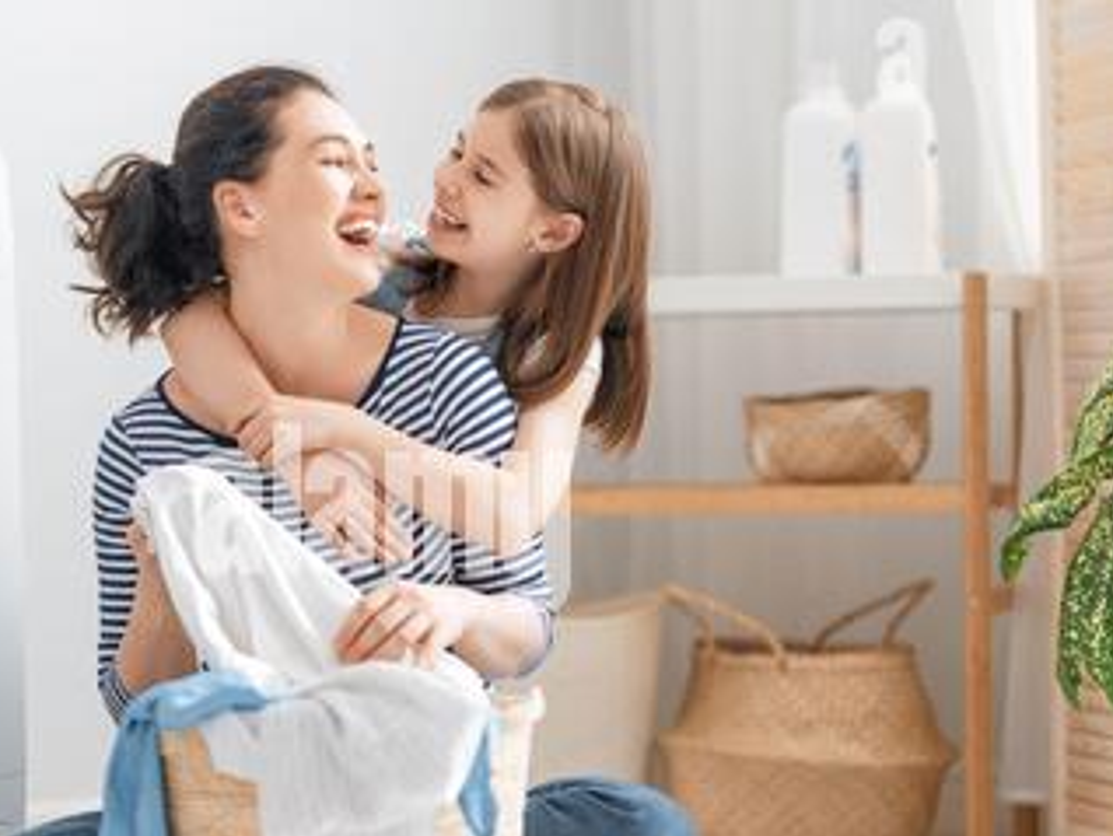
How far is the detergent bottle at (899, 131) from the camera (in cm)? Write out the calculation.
Endpoints: (897, 17), (901, 277)
True size ≈ 30.1 cm
Apparent size = √((901 − 897)² + (277 − 17)²) = 260 px
Focal length ≈ 4590 px
Distance = focal length × true size ÷ apparent size = 4590 × 30.1 ÷ 260 = 531.4 cm
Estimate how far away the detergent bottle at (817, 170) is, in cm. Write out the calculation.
Endpoints: (818, 62), (817, 278)
True size ≈ 25.4 cm
Apparent size = √((818 − 817)² + (278 − 62)²) = 216 px
Distance = focal length × true size ÷ apparent size = 4590 × 25.4 ÷ 216 = 539.8 cm
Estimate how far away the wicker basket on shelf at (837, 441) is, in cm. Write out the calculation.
Endpoints: (746, 440), (930, 437)
True size ≈ 21.4 cm
Apparent size = √((930 − 746)² + (440 − 437)²) = 184 px
Distance = focal length × true size ÷ apparent size = 4590 × 21.4 ÷ 184 = 533.8 cm
